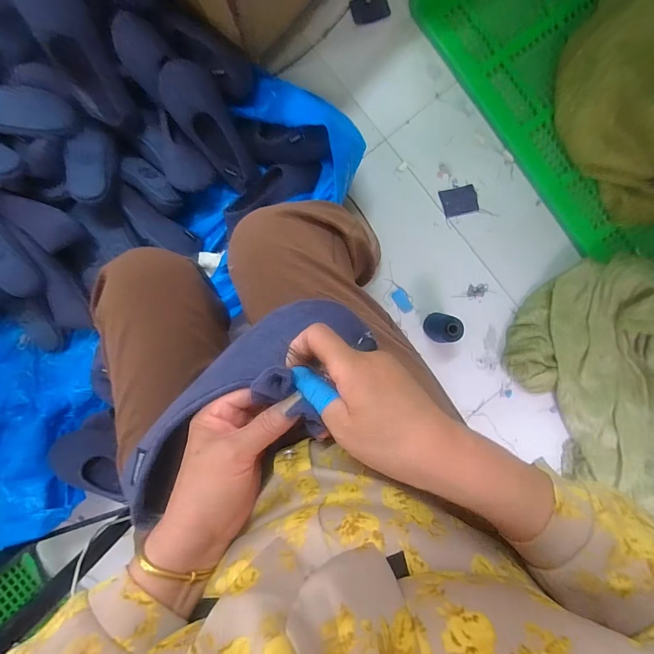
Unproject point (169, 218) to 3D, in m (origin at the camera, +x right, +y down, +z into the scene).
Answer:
(-0.345, -0.239, 0.793)

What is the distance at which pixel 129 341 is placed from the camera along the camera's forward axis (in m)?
0.347

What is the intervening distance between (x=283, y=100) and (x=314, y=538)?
2.423ft

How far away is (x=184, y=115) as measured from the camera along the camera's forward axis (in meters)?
0.708

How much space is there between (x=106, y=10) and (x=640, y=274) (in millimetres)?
1120

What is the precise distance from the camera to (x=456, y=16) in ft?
2.626

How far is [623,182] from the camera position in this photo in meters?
0.744

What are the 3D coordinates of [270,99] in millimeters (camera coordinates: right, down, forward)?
(-112, -451, 716)

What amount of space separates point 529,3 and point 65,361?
1294 millimetres

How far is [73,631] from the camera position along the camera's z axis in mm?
217

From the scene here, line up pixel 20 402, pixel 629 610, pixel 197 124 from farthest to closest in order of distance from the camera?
pixel 20 402
pixel 197 124
pixel 629 610

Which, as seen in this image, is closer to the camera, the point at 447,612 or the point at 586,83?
the point at 447,612

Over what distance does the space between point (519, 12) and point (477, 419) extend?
907 millimetres

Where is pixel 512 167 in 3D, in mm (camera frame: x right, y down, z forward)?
(420, -361, 816)

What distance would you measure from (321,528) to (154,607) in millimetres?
115

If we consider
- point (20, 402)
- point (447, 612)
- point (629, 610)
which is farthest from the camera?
point (20, 402)

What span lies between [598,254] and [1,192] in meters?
1.184

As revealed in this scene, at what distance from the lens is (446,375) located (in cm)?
82.8

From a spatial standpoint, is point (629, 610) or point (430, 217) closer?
point (629, 610)

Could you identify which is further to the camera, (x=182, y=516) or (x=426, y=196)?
(x=426, y=196)

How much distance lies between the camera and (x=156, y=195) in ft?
2.446

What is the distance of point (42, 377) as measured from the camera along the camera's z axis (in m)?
0.821

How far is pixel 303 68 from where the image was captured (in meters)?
0.810
